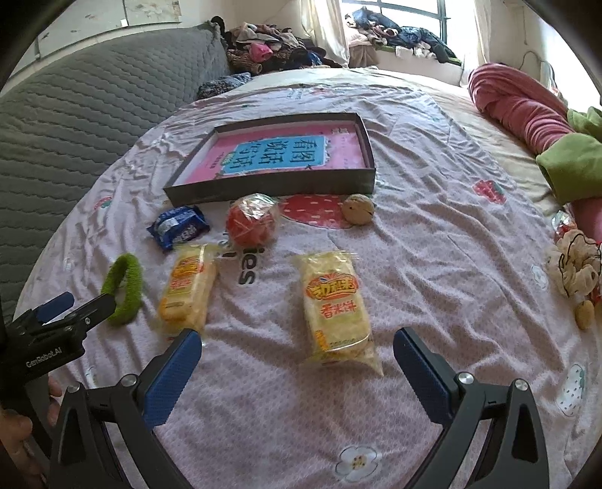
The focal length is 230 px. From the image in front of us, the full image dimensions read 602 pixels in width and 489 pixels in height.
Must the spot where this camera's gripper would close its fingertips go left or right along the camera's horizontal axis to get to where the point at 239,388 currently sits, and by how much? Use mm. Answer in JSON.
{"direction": "left", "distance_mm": 42}

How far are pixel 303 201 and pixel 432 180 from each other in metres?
0.184

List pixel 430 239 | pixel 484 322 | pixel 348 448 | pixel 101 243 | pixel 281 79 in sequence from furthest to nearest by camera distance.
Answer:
pixel 281 79, pixel 101 243, pixel 430 239, pixel 484 322, pixel 348 448

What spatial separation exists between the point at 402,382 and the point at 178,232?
27.5cm

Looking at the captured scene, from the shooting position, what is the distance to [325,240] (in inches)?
8.81

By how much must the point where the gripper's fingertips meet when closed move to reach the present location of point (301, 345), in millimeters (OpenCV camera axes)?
(1, 22, 28)

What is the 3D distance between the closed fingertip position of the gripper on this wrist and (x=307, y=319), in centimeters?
1.9

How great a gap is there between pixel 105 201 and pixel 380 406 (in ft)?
1.923

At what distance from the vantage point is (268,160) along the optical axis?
0.341 meters

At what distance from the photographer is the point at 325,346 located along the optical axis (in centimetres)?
13.1

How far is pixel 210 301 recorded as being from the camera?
193 millimetres

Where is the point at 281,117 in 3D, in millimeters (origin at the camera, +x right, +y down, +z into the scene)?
(-36, -296, 401)

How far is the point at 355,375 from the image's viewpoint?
14.2cm

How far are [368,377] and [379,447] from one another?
0.053 meters

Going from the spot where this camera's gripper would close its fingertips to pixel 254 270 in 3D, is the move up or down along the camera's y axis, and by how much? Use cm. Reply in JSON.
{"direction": "up", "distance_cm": 3.0}

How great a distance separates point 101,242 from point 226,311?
28.7 cm

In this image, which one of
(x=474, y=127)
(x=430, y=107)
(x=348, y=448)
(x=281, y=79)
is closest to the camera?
(x=348, y=448)

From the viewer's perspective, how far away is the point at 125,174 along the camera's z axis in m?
0.433

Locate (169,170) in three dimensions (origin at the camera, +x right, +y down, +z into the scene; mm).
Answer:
(-264, -188, 392)

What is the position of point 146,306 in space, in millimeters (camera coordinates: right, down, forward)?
(-158, 44, 199)

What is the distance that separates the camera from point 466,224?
21.1 centimetres

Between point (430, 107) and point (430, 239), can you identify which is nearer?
point (430, 239)

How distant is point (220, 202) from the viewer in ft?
0.994

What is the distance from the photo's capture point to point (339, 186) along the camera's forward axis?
0.269 metres

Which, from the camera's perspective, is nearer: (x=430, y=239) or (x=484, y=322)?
(x=484, y=322)

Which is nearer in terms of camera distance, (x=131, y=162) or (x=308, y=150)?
(x=308, y=150)

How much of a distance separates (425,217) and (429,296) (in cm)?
10.4
